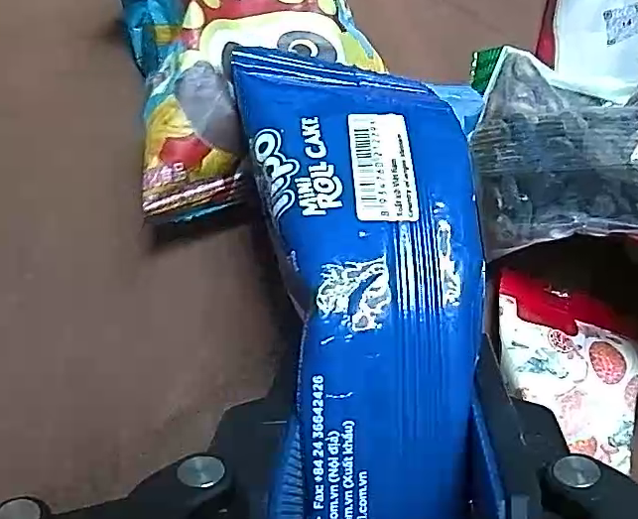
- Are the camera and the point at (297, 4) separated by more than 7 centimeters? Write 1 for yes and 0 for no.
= 1
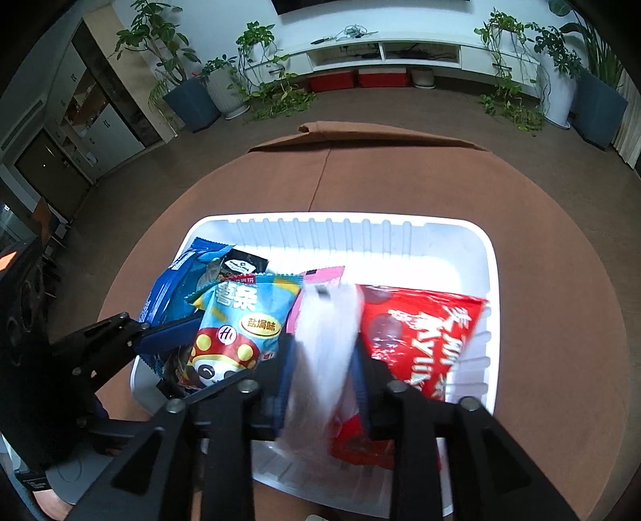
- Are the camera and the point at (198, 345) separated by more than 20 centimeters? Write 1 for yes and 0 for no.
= 0
